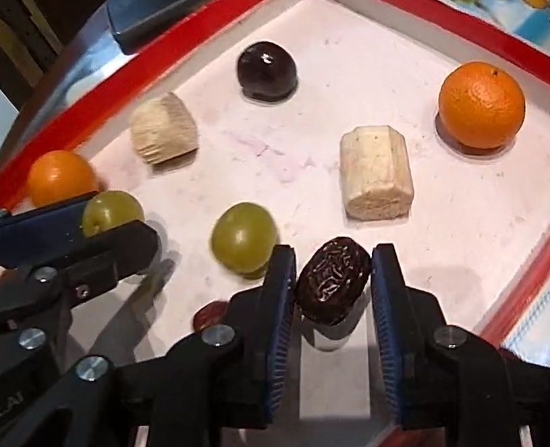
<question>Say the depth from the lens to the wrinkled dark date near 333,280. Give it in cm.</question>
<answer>12 cm</answer>
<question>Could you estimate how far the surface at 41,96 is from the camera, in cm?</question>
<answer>33 cm</answer>
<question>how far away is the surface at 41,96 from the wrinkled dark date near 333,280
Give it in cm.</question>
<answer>35 cm</answer>
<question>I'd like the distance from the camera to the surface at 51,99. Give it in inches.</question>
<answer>11 in</answer>
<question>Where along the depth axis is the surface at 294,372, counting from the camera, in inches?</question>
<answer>6 in</answer>
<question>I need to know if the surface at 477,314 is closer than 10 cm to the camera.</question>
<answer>No</answer>
